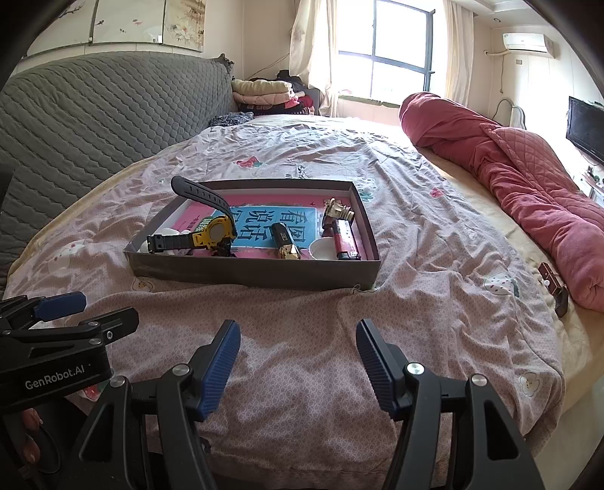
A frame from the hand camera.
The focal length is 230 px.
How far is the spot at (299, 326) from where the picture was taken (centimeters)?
Roughly 20.4 centimeters.
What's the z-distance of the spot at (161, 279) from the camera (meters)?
Roughly 0.246 meters.
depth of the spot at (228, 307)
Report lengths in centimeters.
Roughly 22.1 centimeters.
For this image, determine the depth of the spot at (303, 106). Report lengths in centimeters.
Roughly 170.8 centimeters.
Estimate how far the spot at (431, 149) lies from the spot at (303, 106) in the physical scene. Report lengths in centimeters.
Roughly 131.0 centimeters.
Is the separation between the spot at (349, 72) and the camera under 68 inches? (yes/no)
No.
